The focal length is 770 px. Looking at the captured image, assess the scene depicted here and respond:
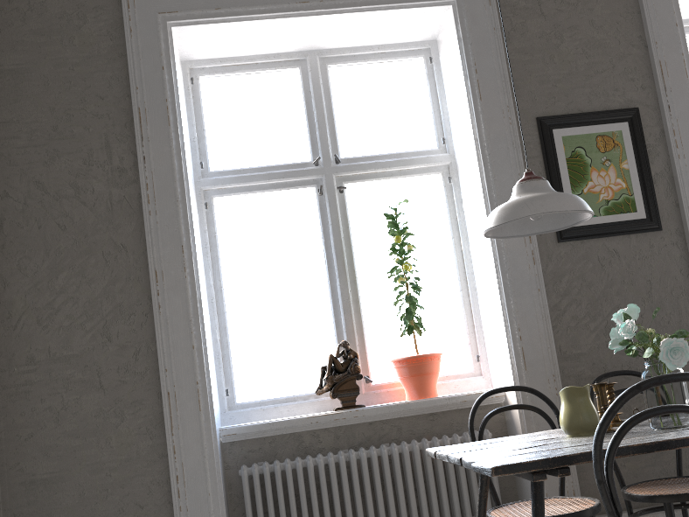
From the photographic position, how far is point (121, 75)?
360 centimetres

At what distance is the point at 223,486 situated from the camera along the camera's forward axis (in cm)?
333

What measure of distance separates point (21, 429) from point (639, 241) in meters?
2.91

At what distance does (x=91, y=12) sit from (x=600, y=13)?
2451mm

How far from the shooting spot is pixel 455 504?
3476 millimetres

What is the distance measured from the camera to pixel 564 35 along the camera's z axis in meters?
3.84

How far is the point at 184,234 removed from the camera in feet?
11.4

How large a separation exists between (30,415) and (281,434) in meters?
1.08

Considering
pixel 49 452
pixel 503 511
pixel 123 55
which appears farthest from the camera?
pixel 123 55

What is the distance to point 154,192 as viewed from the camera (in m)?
3.48

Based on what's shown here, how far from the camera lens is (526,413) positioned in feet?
11.3

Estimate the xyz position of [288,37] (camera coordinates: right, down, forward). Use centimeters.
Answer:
(-28, -110, 391)

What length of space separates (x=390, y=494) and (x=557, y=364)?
0.96 meters

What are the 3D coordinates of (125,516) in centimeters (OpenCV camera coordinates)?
(-92, 109, 324)

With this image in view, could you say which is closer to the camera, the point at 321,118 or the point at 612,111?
the point at 612,111

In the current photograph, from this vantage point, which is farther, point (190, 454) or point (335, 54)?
point (335, 54)

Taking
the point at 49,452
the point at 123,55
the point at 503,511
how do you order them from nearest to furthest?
the point at 503,511, the point at 49,452, the point at 123,55

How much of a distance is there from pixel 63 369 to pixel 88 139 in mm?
1032

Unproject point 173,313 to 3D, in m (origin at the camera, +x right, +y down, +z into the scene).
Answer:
(-0.75, 0.24, 3.39)

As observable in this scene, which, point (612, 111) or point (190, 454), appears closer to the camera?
point (190, 454)

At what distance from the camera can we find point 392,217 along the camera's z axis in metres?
3.85

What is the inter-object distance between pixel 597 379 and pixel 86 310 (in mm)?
2249

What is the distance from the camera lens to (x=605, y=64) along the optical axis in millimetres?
3827
